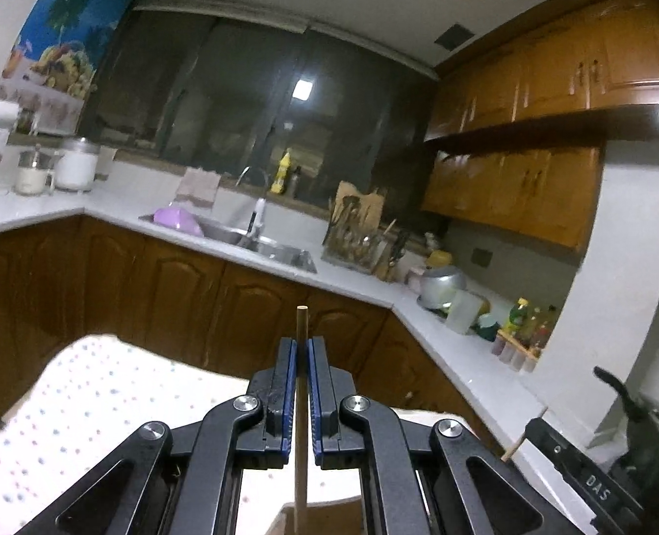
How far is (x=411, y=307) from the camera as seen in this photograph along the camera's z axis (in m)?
1.291

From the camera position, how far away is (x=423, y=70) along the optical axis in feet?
5.510

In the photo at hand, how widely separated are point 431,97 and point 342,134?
73.1 cm

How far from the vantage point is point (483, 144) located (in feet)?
4.254

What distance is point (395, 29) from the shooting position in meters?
1.372

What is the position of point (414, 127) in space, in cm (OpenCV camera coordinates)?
(58.2, -92.6, 181.8)

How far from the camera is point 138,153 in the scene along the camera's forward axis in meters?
1.479

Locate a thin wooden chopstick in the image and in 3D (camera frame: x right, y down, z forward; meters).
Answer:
(301, 437), at (-0.010, 0.069, 0.109)

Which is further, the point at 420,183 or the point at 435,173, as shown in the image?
the point at 420,183

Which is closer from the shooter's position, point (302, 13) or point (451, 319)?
point (451, 319)

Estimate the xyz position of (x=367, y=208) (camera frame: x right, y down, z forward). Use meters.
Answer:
(0.198, -0.300, 1.537)

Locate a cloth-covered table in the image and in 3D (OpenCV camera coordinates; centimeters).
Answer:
(68, 417), at (-32.5, 19.5, 23.9)

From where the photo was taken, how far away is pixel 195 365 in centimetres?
121.0

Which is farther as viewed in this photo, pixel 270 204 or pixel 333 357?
pixel 270 204

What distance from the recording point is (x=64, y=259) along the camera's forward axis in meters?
0.915

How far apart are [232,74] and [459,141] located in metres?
1.424

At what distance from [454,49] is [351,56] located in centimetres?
67.7

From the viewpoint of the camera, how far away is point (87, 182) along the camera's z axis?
113.5cm

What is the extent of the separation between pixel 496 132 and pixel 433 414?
118.3 cm
